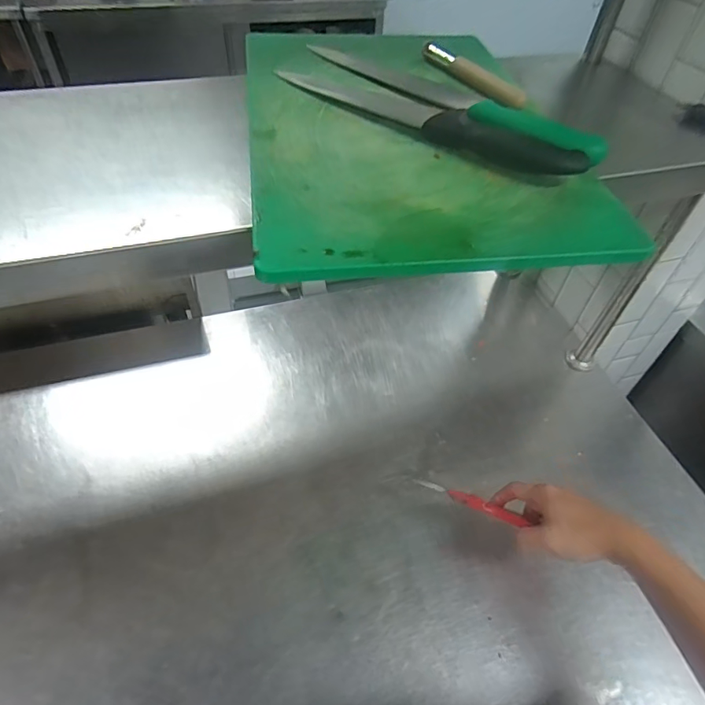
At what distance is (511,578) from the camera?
0.572 m

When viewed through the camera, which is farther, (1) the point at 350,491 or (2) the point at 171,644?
(1) the point at 350,491

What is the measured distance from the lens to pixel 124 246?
14.16 inches

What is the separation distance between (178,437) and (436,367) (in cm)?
41.1

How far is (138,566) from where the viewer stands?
0.558 meters

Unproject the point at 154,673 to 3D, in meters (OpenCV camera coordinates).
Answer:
(-0.201, 0.327, 0.488)

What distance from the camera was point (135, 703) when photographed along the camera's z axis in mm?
471

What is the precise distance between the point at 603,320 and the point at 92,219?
0.707 metres

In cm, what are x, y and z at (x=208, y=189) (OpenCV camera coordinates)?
(-12.4, -14.1, 41.4)

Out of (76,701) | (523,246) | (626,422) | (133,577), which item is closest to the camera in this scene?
(523,246)

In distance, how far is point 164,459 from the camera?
2.161ft

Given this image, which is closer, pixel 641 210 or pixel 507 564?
pixel 507 564

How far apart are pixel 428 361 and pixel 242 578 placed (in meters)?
0.425

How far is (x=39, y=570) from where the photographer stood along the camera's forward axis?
21.74 inches

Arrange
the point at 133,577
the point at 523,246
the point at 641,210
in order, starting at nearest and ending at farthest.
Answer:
the point at 523,246
the point at 133,577
the point at 641,210

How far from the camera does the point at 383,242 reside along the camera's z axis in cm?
35.0

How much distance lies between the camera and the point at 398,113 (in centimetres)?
49.2

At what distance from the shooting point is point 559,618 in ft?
1.820

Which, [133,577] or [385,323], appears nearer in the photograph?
[133,577]

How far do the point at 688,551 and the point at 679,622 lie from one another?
274mm

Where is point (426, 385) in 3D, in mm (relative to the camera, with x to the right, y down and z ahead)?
(117, 52, 760)

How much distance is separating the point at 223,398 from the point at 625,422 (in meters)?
0.621

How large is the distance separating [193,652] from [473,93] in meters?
0.674
